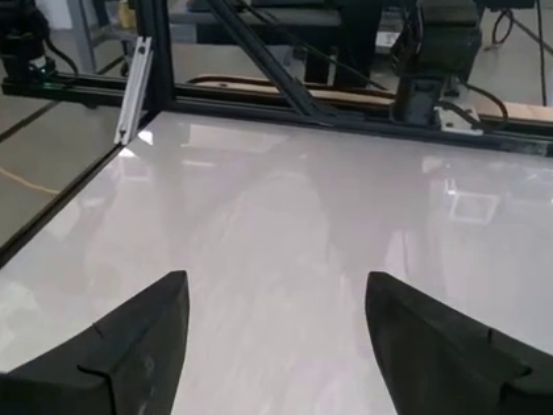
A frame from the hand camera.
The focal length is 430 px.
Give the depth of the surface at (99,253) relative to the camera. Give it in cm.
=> 38 cm
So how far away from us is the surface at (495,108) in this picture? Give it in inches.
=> 26 in
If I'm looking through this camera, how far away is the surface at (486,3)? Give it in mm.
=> 925 mm
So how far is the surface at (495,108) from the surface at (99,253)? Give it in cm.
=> 58 cm
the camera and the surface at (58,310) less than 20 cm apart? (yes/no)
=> No
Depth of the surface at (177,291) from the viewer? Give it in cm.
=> 9 cm
